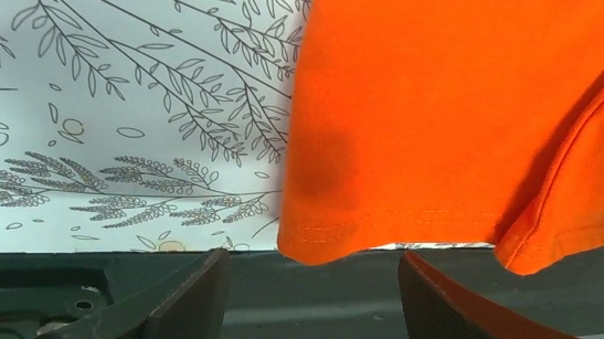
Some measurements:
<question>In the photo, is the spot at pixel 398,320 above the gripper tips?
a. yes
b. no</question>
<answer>b</answer>
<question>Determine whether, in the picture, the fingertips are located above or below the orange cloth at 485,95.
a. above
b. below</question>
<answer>b</answer>
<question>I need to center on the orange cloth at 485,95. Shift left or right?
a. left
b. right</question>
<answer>b</answer>
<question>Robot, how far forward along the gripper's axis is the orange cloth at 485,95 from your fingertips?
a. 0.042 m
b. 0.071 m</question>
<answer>a</answer>
